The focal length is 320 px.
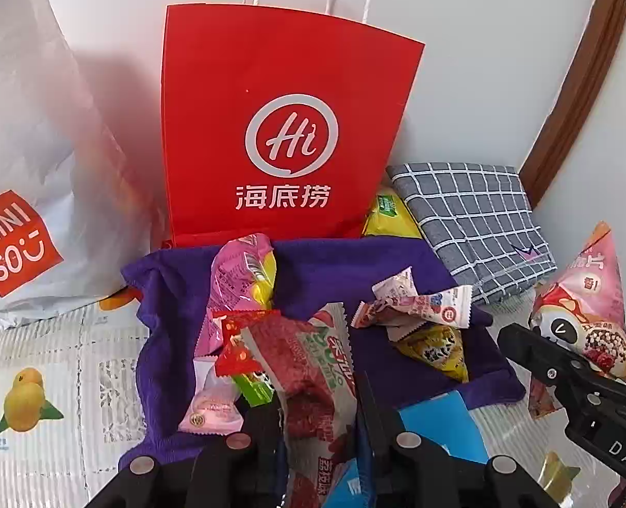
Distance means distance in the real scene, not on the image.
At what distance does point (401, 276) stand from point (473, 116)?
0.339 metres

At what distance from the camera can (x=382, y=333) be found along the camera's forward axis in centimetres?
31.2

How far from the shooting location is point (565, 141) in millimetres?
488

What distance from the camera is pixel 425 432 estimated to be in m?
0.181

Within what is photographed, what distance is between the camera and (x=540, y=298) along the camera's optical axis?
0.432ft

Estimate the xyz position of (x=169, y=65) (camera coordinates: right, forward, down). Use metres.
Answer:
(-0.105, 0.188, -0.144)

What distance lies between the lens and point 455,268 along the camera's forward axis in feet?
1.213

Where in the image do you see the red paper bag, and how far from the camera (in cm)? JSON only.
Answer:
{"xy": [285, 123], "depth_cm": 25.8}

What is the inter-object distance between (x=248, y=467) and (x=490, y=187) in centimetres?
57.3

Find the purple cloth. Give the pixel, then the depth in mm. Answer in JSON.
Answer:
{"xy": [162, 344], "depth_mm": 223}

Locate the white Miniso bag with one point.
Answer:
(2, 159)

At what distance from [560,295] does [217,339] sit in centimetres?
24.3

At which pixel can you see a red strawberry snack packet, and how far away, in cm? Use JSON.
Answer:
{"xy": [311, 386], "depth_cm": 8.6}

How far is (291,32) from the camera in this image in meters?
0.204

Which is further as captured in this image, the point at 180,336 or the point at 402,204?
the point at 402,204

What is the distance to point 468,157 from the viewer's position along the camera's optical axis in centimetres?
50.9

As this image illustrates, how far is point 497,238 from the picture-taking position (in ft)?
1.500

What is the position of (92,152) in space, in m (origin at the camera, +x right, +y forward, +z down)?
(-0.176, 0.201, -0.089)

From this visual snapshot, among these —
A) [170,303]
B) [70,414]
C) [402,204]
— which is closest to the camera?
[70,414]

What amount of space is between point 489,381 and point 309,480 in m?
0.245

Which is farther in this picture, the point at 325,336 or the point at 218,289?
the point at 218,289
